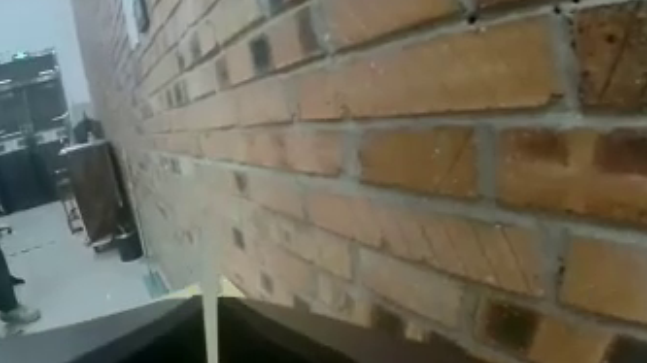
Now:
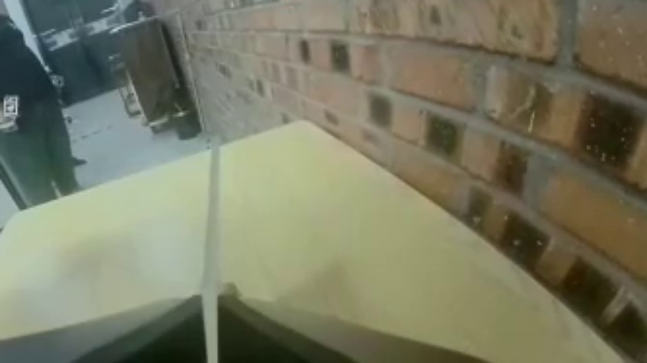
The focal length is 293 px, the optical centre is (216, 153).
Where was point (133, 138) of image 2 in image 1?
[75, 257]
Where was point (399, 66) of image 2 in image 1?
[272, 258]
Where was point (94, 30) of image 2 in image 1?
[43, 139]
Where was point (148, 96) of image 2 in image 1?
[92, 215]
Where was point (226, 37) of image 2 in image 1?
[162, 187]
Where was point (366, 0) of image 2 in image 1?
[250, 210]
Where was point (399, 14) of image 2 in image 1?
[268, 227]
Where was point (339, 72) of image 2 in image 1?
[239, 249]
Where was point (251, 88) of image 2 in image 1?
[184, 235]
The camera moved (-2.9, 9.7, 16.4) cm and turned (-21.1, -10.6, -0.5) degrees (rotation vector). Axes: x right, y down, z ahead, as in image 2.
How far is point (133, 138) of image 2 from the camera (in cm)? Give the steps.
In image 1: (75, 257)
Lens distortion: too large to triangulate
Depth ~ 303.2 cm
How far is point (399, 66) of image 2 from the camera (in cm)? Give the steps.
In image 1: (272, 258)
Lens distortion: too large to triangulate
Depth ~ 28.7 cm
